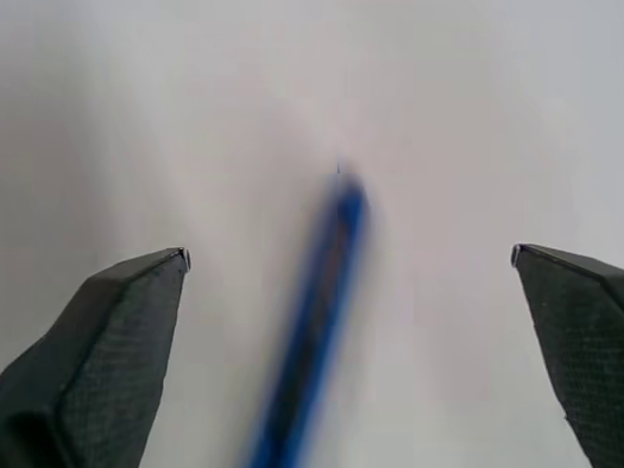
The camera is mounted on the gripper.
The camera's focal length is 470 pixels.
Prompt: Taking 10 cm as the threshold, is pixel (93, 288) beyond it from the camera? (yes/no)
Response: No

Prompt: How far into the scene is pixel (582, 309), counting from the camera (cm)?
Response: 7.5 cm

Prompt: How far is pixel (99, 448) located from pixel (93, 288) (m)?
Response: 0.023 m

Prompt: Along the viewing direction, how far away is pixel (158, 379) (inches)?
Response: 3.4 in

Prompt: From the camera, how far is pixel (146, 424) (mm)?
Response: 81 mm

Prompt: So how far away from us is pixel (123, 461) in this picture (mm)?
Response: 71 mm

